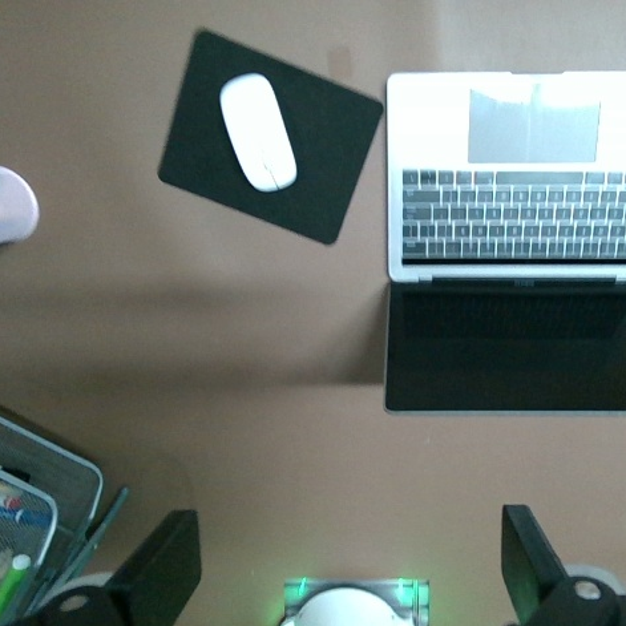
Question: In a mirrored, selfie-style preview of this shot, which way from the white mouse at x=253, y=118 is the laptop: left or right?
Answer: left

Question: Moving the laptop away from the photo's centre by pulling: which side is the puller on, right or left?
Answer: right

